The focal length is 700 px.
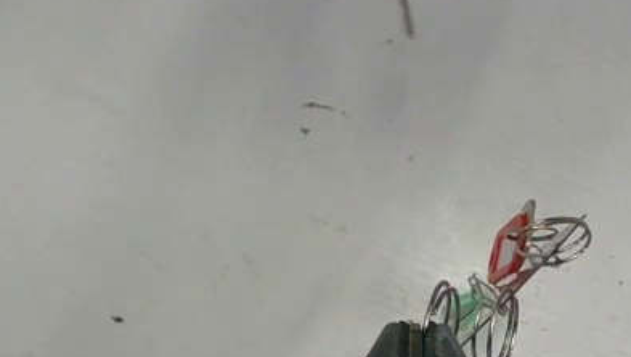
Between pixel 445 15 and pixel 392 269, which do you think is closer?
pixel 392 269

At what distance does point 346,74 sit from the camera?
1.351ft

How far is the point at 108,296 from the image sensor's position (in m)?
0.385

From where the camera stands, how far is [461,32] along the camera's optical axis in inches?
16.19

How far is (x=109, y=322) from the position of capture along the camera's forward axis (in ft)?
1.247

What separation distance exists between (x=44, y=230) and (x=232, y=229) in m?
0.101

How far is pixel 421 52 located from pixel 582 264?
0.153m

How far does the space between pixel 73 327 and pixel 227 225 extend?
95 mm

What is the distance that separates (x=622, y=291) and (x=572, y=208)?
0.173 ft

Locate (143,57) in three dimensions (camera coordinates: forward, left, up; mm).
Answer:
(432, 96, 68)

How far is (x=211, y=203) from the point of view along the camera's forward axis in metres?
0.395

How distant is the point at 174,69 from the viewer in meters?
0.427

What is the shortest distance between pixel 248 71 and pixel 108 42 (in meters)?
0.084

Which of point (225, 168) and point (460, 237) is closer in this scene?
point (460, 237)

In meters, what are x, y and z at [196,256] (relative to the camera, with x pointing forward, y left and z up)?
(0.386, 0.062, -0.042)

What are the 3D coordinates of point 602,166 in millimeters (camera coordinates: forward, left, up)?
(373, -160, 8)

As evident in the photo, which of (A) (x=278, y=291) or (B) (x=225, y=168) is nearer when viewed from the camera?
(A) (x=278, y=291)

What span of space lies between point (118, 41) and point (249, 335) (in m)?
0.191

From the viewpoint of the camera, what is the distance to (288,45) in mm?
422

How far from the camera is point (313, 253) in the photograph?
378 mm

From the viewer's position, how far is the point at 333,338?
361 mm
